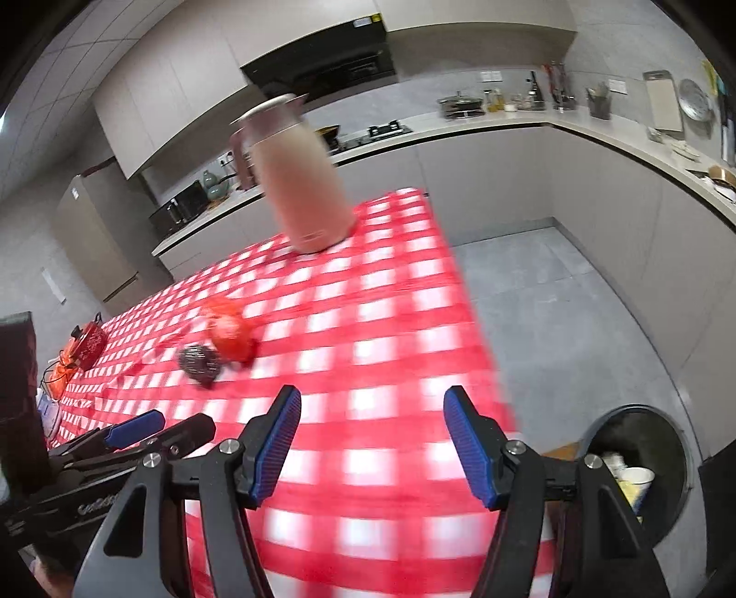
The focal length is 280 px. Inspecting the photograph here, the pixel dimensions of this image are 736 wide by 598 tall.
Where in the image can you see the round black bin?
(663,428)

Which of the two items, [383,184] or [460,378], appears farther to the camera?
[383,184]

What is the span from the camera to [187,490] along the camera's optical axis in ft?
0.200

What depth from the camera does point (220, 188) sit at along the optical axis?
183.6 cm

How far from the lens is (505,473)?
0.068 metres

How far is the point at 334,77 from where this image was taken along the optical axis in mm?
1387

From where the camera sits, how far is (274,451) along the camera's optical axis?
8.3 centimetres

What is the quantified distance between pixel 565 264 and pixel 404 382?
1.678m

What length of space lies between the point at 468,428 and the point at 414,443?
0.114m

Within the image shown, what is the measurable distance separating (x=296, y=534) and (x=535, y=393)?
3.672 ft

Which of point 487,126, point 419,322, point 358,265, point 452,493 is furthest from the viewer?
point 487,126

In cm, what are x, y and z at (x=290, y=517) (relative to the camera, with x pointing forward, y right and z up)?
(17.0, -6.1, -15.3)

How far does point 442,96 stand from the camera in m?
1.512

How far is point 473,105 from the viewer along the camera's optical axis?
4.501ft

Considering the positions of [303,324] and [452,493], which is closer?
[452,493]

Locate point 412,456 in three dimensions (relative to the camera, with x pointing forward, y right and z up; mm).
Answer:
(183, 30, -99)

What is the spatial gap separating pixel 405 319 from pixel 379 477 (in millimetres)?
156

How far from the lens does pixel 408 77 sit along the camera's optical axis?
142.5 cm
